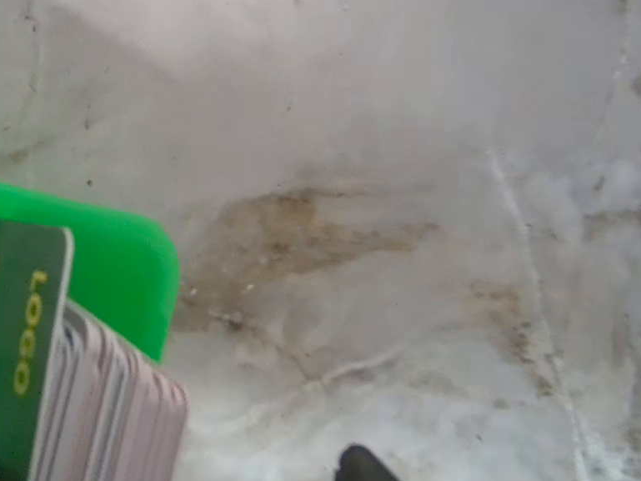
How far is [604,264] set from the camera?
7.28 inches

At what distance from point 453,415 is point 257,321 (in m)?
0.057

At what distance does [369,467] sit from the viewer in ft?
0.326

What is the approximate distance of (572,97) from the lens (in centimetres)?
17.6

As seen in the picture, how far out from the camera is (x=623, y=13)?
179mm

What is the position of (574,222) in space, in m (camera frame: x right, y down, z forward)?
(0.062, -0.006, 0.180)

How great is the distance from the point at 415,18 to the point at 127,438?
0.405ft

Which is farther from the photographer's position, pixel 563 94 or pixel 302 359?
pixel 563 94

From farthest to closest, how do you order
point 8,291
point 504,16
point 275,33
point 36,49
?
point 504,16, point 275,33, point 36,49, point 8,291

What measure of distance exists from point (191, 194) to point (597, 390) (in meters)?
0.120

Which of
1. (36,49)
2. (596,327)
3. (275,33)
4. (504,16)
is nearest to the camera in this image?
(36,49)

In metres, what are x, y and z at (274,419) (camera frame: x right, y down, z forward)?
(-0.013, 0.042, 0.152)

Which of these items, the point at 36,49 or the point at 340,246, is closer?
the point at 36,49

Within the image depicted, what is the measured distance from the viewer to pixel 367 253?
0.516 feet

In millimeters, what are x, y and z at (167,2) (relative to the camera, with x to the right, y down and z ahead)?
(-36, -54, 129)

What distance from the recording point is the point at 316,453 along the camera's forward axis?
0.516 feet

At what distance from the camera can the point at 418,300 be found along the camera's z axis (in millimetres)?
164

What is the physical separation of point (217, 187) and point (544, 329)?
94mm

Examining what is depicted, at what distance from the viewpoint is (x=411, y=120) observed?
158 millimetres

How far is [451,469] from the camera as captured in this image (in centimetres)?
17.3

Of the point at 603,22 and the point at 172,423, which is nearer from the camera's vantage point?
the point at 172,423

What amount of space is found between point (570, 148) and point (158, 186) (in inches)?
4.34

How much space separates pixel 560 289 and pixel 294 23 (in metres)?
0.097
